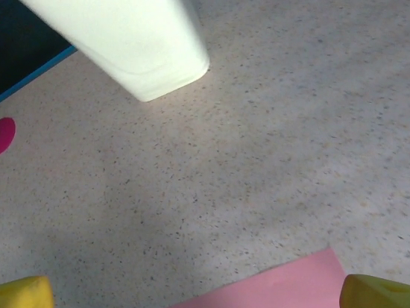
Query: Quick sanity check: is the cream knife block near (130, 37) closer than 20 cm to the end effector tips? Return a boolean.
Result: False
